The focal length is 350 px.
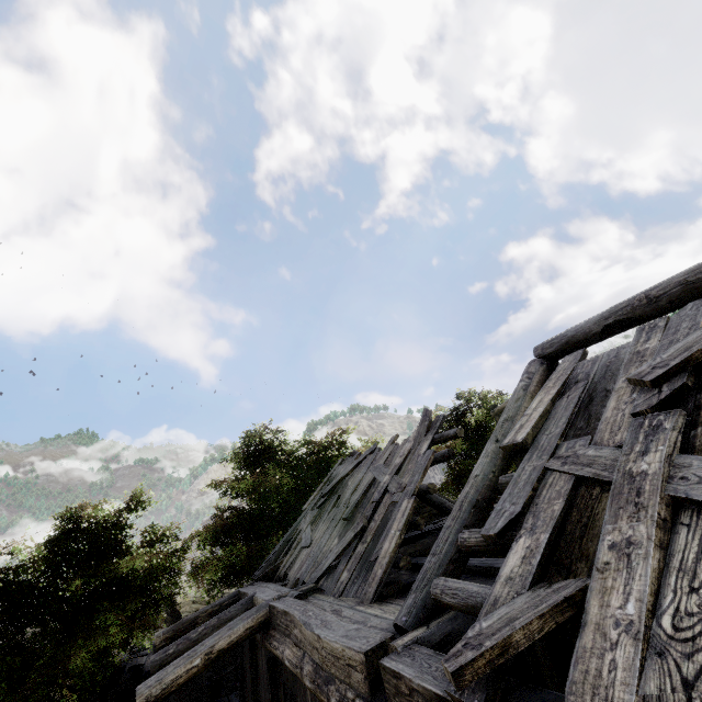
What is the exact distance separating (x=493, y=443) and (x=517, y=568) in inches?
111

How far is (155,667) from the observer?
764cm

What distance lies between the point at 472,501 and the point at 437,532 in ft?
19.9

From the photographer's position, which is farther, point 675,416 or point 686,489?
point 675,416

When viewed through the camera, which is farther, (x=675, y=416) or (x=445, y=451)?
(x=445, y=451)

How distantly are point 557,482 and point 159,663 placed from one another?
9410 mm

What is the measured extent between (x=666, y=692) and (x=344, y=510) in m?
8.59

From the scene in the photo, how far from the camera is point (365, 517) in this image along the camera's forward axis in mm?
7812

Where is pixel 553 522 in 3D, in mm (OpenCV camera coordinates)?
(1669, 1416, 2895)

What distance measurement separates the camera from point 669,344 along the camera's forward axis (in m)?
3.84

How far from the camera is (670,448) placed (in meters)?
2.60

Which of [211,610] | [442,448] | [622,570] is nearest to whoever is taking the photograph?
[622,570]

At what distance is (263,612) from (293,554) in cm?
350

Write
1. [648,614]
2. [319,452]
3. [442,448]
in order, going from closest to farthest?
[648,614]
[319,452]
[442,448]

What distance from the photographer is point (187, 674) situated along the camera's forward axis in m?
6.18

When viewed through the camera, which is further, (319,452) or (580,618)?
(319,452)

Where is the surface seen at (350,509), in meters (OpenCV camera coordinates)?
(-0.01, 4.05, 8.96)

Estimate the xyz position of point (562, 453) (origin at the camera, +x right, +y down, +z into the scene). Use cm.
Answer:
(216, 105, 359)

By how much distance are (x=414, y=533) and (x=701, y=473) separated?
862 cm

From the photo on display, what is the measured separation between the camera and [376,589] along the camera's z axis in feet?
18.7

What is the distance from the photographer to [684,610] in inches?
70.2

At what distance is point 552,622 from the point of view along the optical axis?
2160 mm

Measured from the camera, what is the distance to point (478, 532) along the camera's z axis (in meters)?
3.60
